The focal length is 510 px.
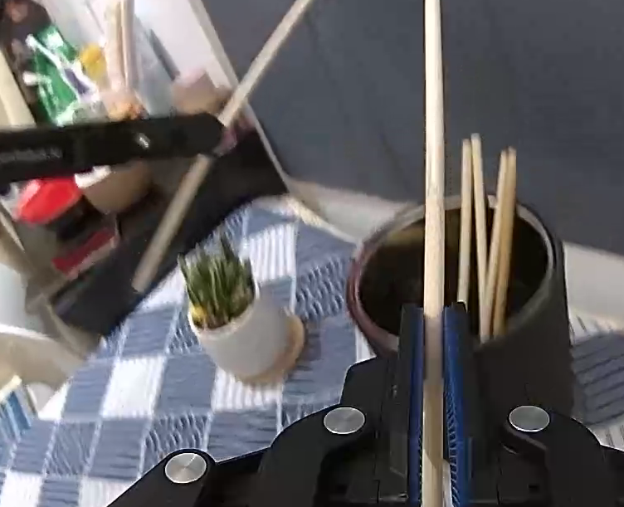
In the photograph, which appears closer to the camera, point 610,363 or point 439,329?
point 439,329

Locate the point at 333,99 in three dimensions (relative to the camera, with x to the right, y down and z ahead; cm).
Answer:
(1.9, -15.3, 49.2)

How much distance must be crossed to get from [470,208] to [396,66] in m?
0.19

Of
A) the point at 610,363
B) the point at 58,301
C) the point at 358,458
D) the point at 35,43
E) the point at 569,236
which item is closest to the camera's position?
the point at 358,458

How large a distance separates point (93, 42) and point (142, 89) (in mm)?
213

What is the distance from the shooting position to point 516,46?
296mm

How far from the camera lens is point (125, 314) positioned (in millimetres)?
607

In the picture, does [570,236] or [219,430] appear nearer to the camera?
[570,236]

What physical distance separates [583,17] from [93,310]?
58.4 centimetres

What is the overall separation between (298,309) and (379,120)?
197mm

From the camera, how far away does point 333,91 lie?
1.580 feet

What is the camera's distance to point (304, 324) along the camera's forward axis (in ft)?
1.56

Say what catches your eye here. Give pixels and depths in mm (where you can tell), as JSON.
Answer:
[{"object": "small white pot", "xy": [249, 334], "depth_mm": 411}, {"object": "dark round holder", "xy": [519, 306]}]

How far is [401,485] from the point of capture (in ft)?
0.23

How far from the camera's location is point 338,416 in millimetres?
84

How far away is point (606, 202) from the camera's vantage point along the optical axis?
334mm

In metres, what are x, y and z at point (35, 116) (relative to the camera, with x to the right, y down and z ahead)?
(-0.646, -0.280, 1.010)

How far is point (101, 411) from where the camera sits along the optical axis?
50.3cm
